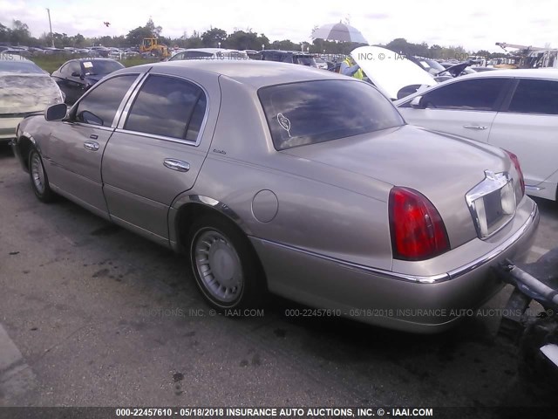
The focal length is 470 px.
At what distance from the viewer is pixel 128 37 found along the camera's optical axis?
257ft

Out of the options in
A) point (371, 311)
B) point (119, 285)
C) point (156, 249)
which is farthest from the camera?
point (156, 249)

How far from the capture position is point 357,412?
2.28m

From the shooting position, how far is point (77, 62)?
42.0ft

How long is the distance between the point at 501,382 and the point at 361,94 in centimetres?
220

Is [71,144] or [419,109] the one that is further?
[419,109]

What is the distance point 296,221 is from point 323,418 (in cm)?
98

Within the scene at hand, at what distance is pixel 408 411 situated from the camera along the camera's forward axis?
230 centimetres

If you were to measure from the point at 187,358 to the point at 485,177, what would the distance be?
2.00m

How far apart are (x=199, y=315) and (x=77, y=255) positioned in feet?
5.03

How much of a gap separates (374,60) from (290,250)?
683cm

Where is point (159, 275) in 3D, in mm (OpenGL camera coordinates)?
(-944, -522, -3695)

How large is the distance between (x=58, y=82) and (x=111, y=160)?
10891mm

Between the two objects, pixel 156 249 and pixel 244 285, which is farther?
pixel 156 249

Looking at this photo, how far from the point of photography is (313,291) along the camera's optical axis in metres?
2.53

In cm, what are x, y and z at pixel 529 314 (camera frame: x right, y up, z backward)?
(121, -51, -224)

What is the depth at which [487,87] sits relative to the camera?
536cm

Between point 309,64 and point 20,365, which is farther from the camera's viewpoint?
point 309,64

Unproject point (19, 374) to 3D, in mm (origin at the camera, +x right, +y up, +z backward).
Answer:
(-1423, -906, -2555)

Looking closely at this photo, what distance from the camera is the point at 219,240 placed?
9.86 feet

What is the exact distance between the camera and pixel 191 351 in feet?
9.04

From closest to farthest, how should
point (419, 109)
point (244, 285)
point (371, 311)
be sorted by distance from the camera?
1. point (371, 311)
2. point (244, 285)
3. point (419, 109)

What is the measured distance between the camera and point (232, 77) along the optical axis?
315 cm
